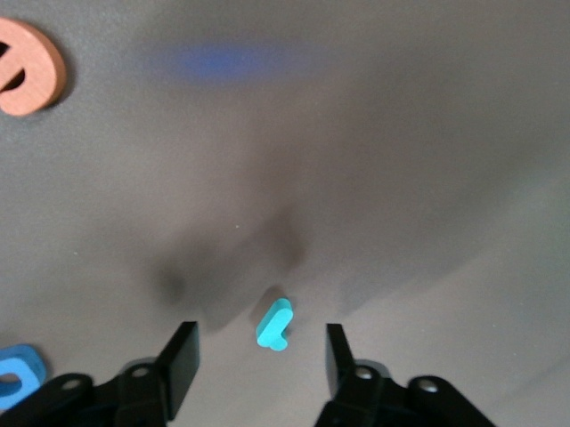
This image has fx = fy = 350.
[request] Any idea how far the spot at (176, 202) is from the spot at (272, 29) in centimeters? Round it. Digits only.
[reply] 7
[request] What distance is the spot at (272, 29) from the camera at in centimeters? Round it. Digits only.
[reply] 12
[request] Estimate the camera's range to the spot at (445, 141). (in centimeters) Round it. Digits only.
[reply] 15
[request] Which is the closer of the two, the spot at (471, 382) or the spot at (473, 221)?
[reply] spot at (473, 221)
